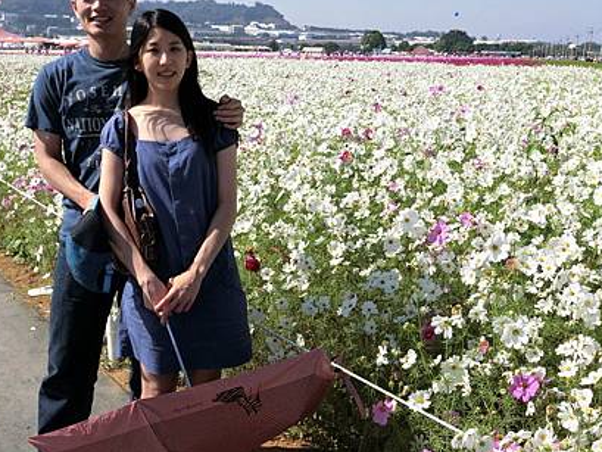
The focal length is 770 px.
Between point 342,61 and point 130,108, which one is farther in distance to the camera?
point 342,61

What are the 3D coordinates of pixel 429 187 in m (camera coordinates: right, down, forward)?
(0.77, -0.23, 4.60)

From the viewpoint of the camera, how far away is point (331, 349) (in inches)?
130

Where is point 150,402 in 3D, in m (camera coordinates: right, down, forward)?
(-0.44, 0.51, 2.26)

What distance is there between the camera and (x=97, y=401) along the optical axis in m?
3.80

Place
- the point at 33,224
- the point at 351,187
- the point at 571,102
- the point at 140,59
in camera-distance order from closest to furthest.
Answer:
the point at 140,59 → the point at 351,187 → the point at 33,224 → the point at 571,102

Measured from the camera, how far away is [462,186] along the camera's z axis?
4.10 meters

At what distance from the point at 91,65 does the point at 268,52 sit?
52160mm

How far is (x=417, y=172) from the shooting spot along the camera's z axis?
4.72 m

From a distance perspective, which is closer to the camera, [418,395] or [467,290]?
[418,395]

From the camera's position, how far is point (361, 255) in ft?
11.6

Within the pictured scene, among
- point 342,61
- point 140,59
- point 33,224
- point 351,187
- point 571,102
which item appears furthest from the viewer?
point 342,61

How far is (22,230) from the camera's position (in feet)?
20.5

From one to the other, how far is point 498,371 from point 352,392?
582mm

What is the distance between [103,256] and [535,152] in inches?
119

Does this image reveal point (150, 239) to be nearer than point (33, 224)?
Yes

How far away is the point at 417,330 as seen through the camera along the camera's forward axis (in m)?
2.99

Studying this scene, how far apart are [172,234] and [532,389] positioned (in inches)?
48.4

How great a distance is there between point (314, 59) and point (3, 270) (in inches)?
1361

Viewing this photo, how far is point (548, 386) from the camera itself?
8.69ft

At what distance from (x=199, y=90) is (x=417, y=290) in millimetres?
1189

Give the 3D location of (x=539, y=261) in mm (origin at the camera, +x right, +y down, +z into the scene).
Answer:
(911, 135, 2925)

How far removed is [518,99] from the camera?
32.6 ft
